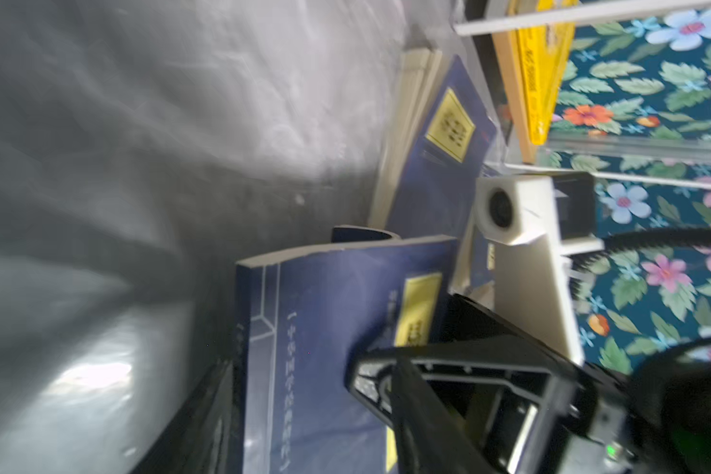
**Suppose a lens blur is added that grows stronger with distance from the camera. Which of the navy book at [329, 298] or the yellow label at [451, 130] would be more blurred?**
the yellow label

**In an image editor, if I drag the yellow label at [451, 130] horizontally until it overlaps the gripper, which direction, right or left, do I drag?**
left

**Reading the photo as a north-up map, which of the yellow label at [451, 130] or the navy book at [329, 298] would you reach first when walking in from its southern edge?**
the navy book

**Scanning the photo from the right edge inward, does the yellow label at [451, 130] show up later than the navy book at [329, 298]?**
no

